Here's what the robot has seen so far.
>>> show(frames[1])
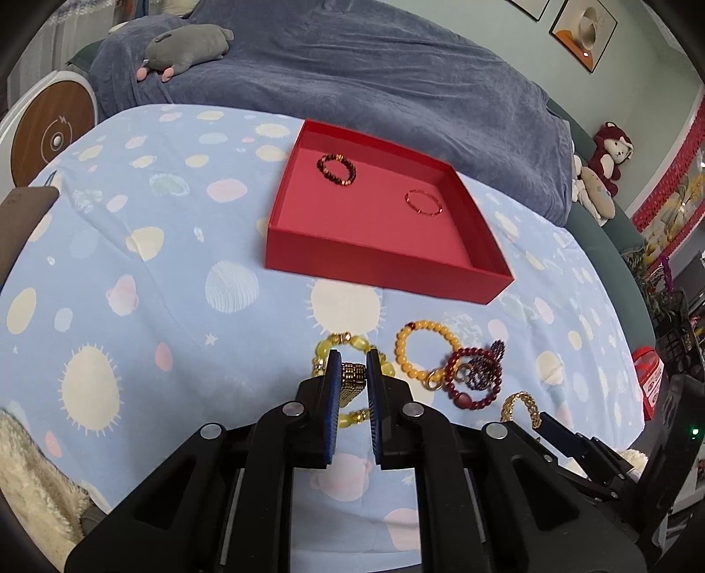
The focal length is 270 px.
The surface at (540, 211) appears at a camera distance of 100.2cm.
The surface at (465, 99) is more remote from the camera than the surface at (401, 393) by 89.9cm.
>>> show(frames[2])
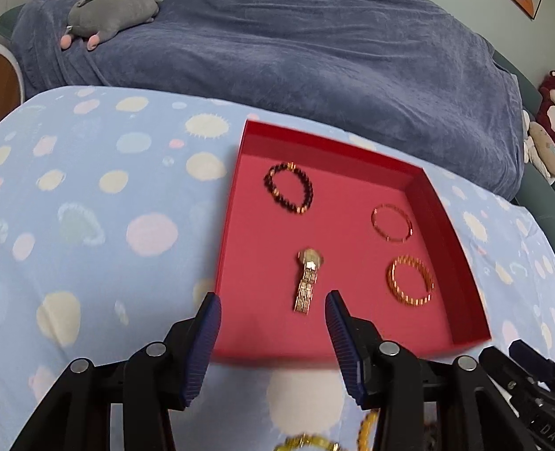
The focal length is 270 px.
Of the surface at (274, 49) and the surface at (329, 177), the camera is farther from the surface at (274, 49).
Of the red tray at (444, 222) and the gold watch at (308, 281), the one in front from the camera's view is the gold watch.
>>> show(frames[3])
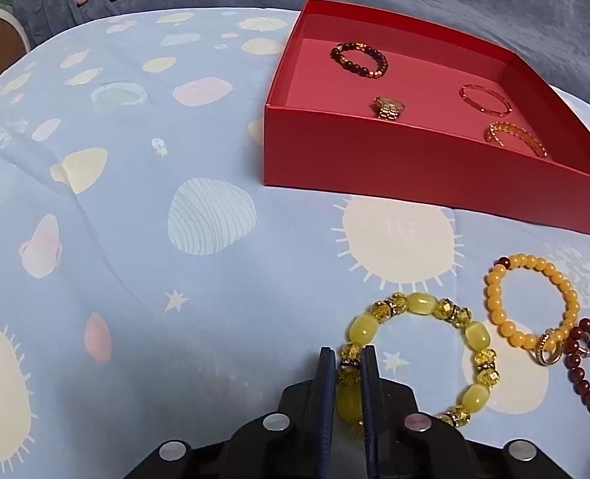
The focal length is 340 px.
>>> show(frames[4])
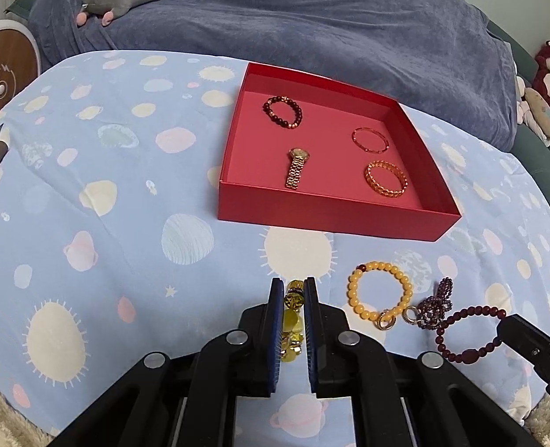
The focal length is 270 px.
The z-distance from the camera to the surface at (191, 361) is 7.6cm.
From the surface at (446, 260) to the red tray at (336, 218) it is 15.1cm.
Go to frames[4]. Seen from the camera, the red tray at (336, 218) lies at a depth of 23.2cm.
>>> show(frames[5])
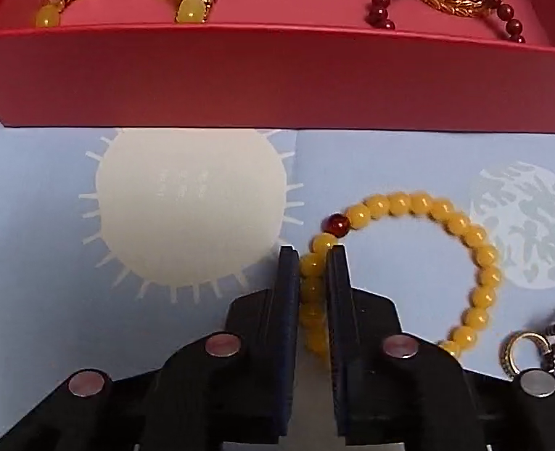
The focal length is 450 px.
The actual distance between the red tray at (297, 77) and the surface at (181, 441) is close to 9.6cm.
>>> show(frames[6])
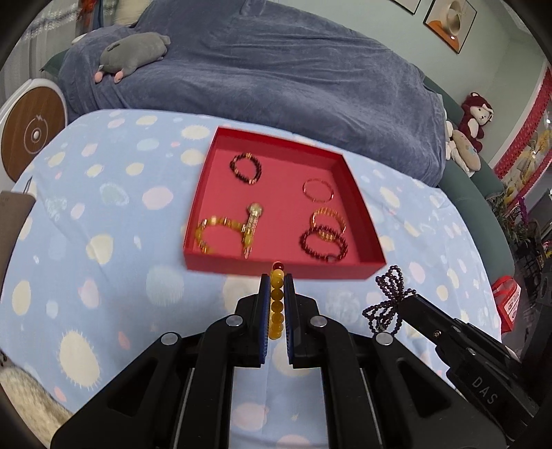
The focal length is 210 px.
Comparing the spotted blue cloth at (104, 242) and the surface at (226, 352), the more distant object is the spotted blue cloth at (104, 242).
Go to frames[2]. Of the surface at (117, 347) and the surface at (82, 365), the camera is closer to the surface at (82, 365).
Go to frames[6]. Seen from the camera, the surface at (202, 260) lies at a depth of 20.2cm.
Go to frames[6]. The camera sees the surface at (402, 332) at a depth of 23.8cm.
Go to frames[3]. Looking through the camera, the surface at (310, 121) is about 14.5cm away.
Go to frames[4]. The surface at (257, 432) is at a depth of 14.3cm.
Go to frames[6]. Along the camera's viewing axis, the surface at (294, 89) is 85.3cm out.
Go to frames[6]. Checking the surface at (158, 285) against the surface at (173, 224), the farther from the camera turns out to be the surface at (173, 224).
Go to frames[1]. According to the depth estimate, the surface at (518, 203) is 55.1cm from the camera.
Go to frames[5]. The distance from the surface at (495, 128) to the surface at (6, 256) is 17.5cm.
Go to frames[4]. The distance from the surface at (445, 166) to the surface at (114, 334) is 48.8cm.
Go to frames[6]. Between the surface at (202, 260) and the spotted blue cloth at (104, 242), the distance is 14.3cm.
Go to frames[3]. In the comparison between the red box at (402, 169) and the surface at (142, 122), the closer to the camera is the red box at (402, 169).
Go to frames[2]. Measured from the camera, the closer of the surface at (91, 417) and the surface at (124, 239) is the surface at (91, 417).
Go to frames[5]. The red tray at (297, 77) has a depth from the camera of 11.9cm.
